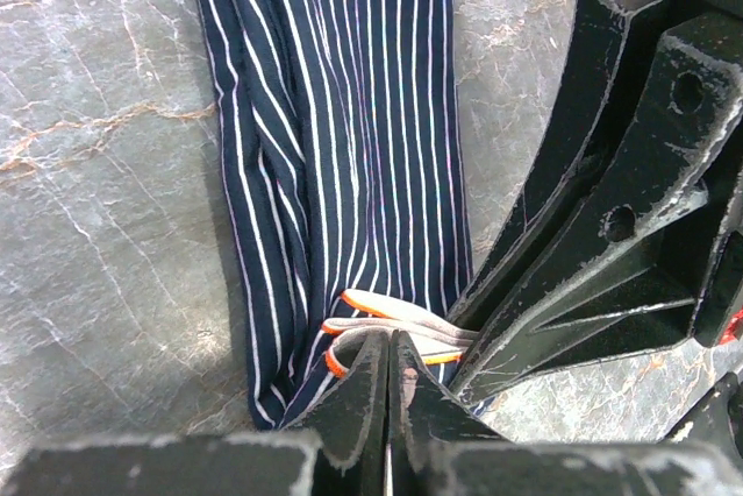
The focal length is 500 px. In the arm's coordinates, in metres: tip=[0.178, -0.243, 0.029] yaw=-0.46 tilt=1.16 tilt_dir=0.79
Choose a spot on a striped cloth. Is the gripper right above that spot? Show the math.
Striped cloth: at (331, 69)
Going straight down, the gripper lands at: (353, 346)
Offset right in the picture ≈ -0.016 m
Offset up in the picture ≈ 0.088 m
Picture right, in the arm's axes = (cos(yaw), sin(yaw)) = (cos(-0.46), sin(-0.46)) = (0.896, -0.444)
Picture up, in the arm's axes = (-sin(yaw), cos(yaw)) = (0.444, 0.896)
Move = offset right × picture right + offset up × picture up = -0.016 × (0.896, -0.444) + 0.088 × (0.444, 0.896) = (0.025, 0.086) m
Goal = tip + move = (0.178, -0.243) + (0.025, 0.086) = (0.203, -0.157) m
Distance to move = √(0.025² + 0.086²) = 0.090 m
Lined up (within 0.02 m)? 0.090 ≥ 0.02, so no
